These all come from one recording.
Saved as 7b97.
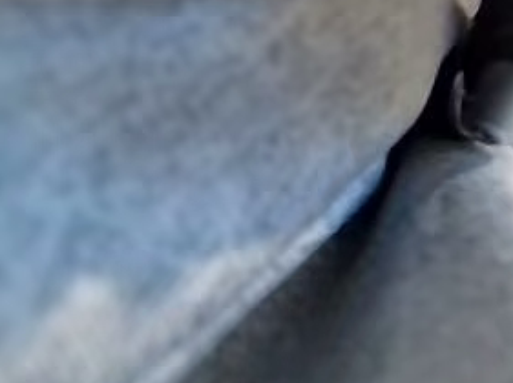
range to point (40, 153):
2.2 inches
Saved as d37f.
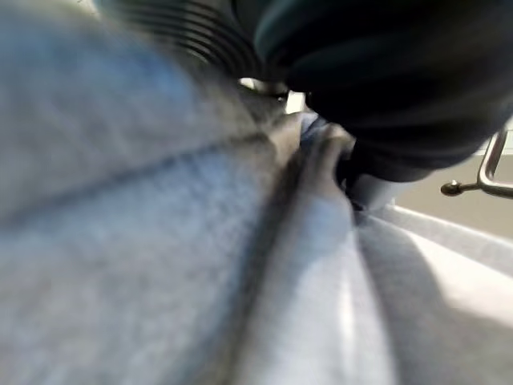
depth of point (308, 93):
2.4 inches
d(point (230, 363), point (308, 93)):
2.5 inches
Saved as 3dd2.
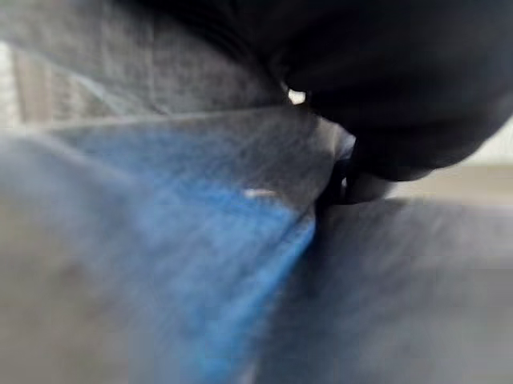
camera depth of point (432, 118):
2.4 inches
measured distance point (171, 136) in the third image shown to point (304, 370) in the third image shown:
2.6 inches
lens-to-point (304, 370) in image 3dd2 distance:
2.4 inches
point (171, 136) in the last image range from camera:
2.4 inches
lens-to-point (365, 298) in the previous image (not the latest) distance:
2.7 inches
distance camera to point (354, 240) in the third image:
3.0 inches
